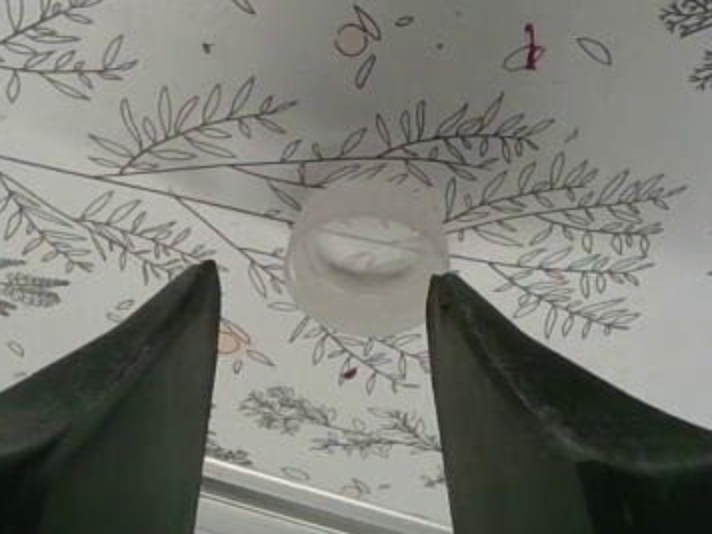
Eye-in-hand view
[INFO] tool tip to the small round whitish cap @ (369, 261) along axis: 1.5 cm.
